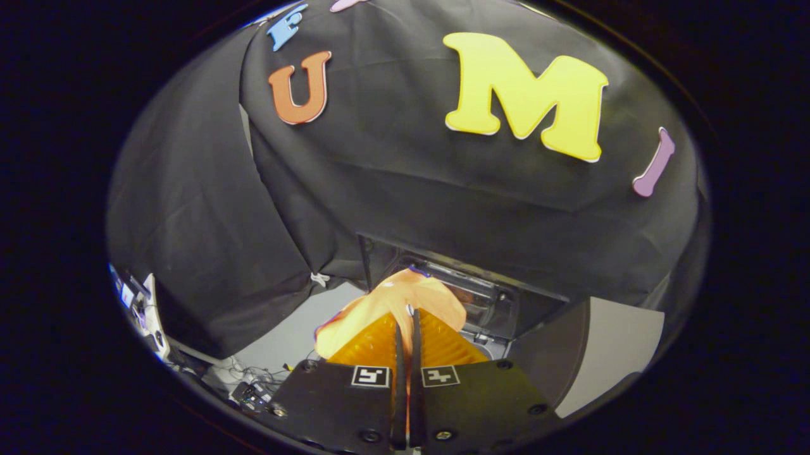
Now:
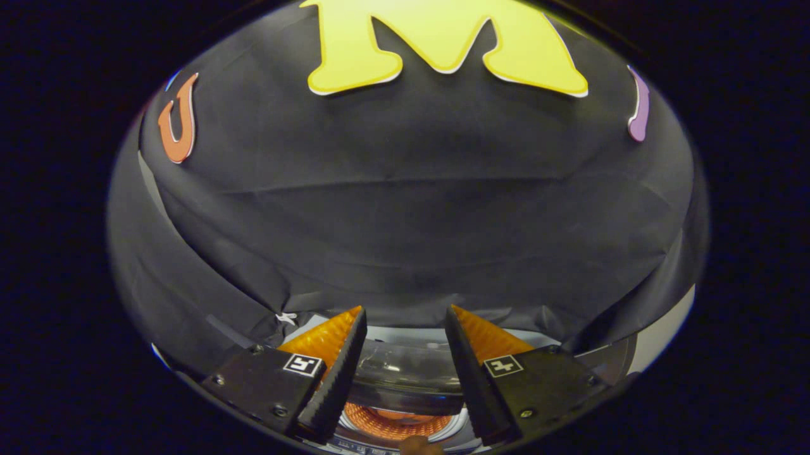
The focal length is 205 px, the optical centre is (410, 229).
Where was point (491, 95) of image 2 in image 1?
[538, 153]
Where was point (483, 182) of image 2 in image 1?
[520, 201]
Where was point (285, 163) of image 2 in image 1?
[403, 157]
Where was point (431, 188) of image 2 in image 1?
[490, 198]
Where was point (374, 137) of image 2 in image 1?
[469, 161]
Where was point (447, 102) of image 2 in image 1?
[515, 153]
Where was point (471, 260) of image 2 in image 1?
[497, 253]
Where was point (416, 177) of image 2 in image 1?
[484, 189]
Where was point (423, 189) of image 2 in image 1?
[485, 197]
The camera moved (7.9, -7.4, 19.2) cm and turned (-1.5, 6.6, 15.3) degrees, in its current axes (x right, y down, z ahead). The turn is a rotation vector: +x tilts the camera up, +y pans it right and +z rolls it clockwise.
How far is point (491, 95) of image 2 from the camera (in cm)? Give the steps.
Same point in image 1: (538, 153)
Lens distortion: too large to triangulate
Depth by eye ≈ 17.2 cm
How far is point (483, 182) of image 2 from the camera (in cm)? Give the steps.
Same point in image 1: (520, 201)
Lens distortion: too large to triangulate
Depth by eye ≈ 27.9 cm
